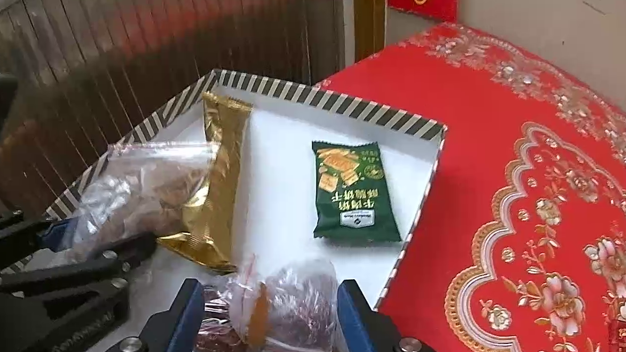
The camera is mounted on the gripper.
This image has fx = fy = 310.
1. How wide is the green packet near (x=352, y=198) from the gripper's point of view?
48mm.
2. Report the point-to-point distance between the red cloth near (x=493, y=162) and the green packet near (x=352, y=198).
146mm.
3. For this photo, is the gold packet near (x=208, y=213) or the red cloth near (x=493, y=162) closer to the camera?
The gold packet.
